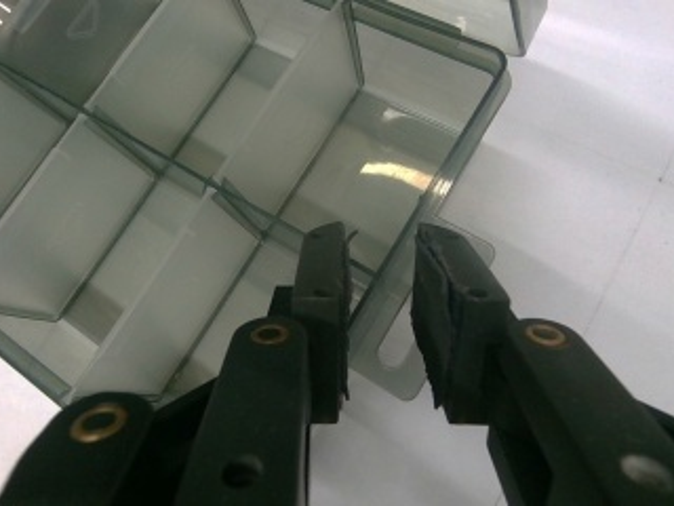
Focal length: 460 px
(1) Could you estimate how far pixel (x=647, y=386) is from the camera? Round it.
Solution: 0.12 m
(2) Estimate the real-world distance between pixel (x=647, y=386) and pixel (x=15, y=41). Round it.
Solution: 0.22 m
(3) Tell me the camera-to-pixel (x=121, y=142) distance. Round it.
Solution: 0.14 m
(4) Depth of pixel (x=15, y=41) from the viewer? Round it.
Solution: 0.15 m
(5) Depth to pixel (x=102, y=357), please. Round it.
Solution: 0.11 m
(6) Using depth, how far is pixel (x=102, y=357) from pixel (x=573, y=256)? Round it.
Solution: 0.13 m
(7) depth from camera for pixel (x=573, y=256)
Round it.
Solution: 0.14 m
